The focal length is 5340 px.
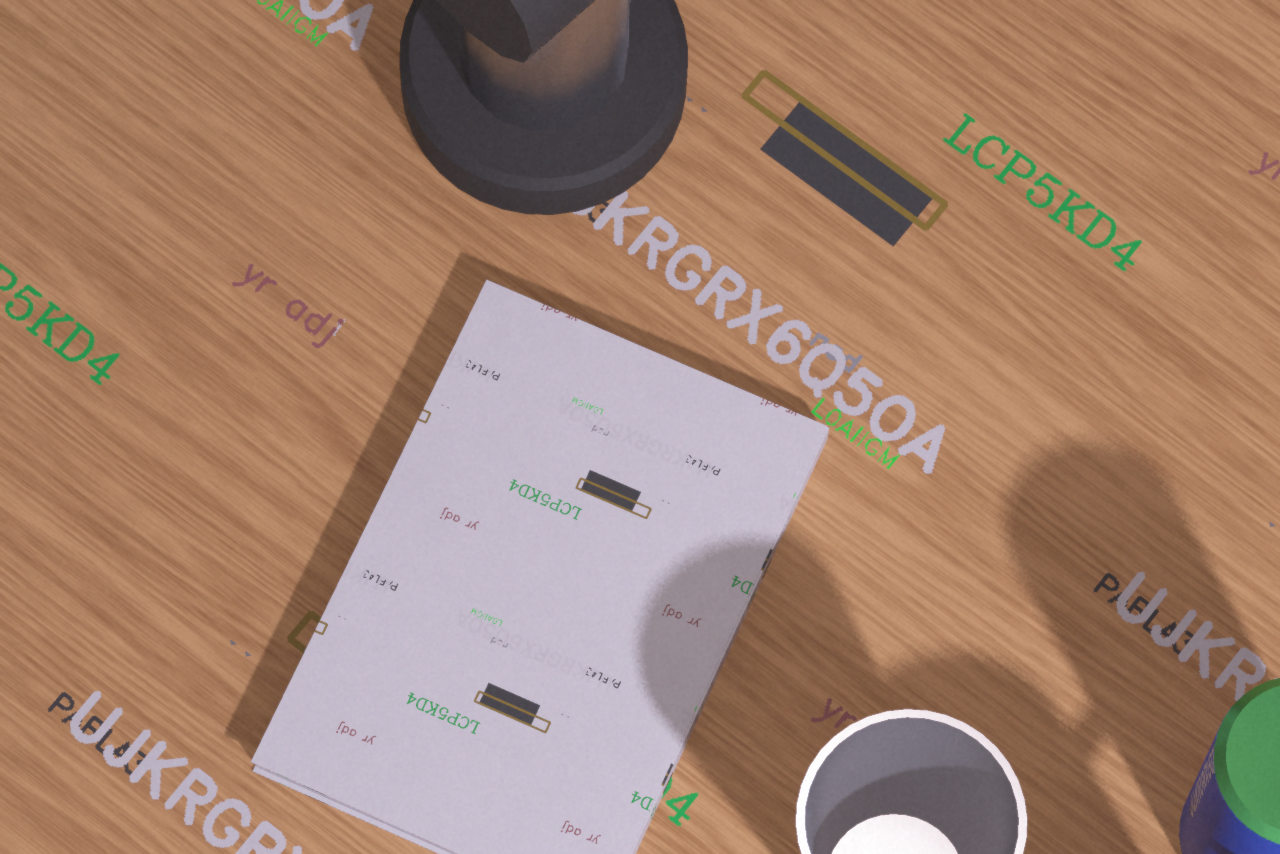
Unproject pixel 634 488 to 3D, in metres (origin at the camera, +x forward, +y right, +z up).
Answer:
(2.119, -0.002, -0.024)

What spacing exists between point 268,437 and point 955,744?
317mm

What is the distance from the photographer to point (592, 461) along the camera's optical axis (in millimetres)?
2122

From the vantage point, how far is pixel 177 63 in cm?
218.9

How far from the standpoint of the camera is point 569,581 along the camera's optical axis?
6.909 feet

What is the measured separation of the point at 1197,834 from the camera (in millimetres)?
2044

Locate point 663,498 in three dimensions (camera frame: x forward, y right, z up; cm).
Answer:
(211.7, 0.9, -2.8)

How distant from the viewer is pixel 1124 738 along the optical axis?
2.105 metres

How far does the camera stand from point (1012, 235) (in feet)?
7.123

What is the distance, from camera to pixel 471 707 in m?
2.089

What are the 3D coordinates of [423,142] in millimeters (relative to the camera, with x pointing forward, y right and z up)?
(2160, -87, 115)

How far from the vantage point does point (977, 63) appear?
86.40 inches

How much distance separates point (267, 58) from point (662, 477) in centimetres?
24.5

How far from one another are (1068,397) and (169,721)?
382 millimetres

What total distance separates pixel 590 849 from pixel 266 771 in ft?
0.434

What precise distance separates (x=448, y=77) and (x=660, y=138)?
0.089 metres

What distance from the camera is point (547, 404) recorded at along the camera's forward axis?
2.129 metres

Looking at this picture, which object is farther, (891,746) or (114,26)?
(114,26)

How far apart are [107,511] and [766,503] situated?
26.2cm
